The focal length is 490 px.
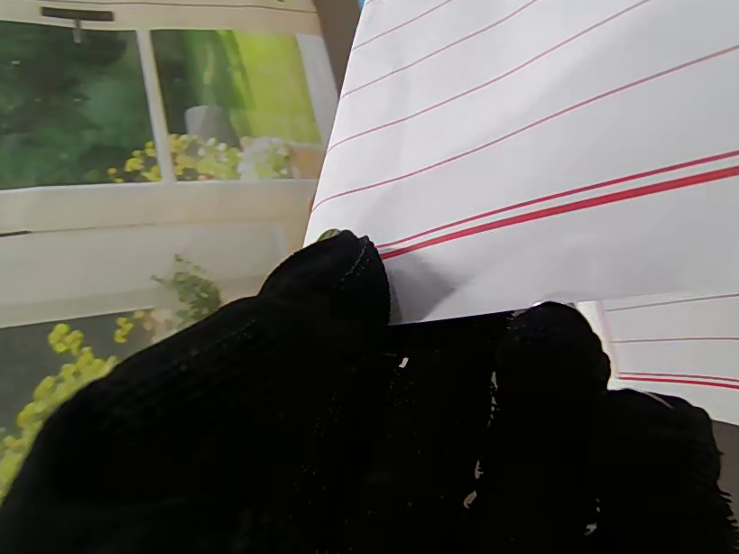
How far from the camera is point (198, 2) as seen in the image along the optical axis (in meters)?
0.584

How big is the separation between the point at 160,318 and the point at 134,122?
8.33 inches

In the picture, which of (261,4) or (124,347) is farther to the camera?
(261,4)

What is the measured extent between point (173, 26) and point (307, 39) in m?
0.154

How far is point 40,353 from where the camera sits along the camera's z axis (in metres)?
0.413

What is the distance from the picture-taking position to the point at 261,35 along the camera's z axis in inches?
23.54

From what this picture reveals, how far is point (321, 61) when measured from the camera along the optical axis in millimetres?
613

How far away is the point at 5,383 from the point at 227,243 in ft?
0.716

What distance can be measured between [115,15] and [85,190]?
0.214 meters

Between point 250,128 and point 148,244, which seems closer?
point 148,244

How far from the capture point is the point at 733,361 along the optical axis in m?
0.180

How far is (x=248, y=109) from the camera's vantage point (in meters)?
0.559

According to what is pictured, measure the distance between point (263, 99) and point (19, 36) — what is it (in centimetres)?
24.3

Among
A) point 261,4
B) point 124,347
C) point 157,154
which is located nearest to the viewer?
point 124,347

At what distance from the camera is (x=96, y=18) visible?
53.5cm

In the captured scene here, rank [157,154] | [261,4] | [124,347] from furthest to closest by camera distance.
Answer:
[261,4] > [157,154] > [124,347]

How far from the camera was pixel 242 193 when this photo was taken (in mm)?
522

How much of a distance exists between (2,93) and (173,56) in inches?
6.63

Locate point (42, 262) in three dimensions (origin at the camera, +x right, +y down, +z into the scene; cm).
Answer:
(-29.1, -1.3, 44.1)

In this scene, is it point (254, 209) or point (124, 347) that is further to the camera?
point (254, 209)

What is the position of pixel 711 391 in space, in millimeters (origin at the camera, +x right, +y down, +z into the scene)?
(134, 45, 189)

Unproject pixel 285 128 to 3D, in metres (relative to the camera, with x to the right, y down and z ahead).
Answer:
(-0.095, -0.168, 0.566)

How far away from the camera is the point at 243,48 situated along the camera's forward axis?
1.917 ft
